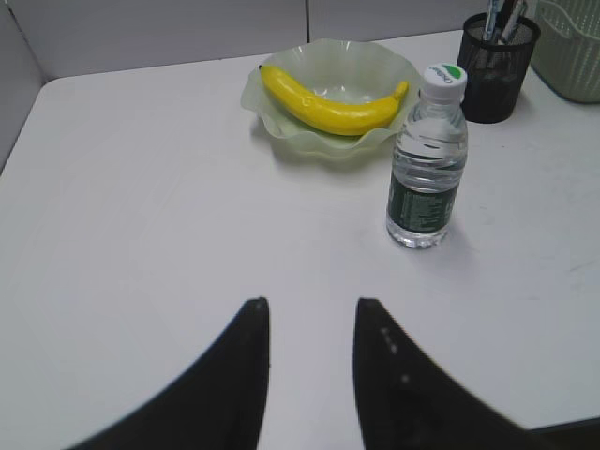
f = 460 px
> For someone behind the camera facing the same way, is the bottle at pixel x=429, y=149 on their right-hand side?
yes
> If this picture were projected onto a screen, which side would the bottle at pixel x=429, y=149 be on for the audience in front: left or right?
right
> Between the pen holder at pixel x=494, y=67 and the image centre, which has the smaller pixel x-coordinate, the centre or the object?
the centre
